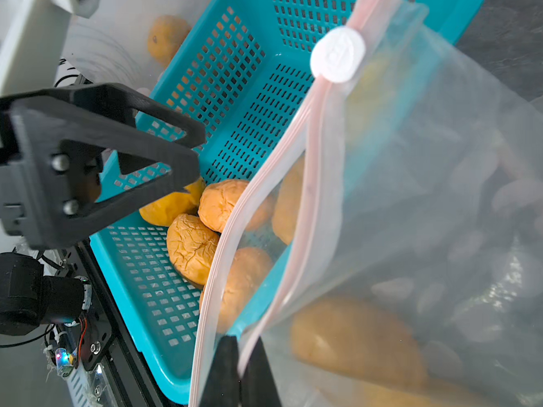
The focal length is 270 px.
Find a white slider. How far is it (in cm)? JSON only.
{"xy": [337, 55], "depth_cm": 8.8}
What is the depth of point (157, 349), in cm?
21.7
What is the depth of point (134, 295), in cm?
25.5
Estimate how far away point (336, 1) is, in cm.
26.1
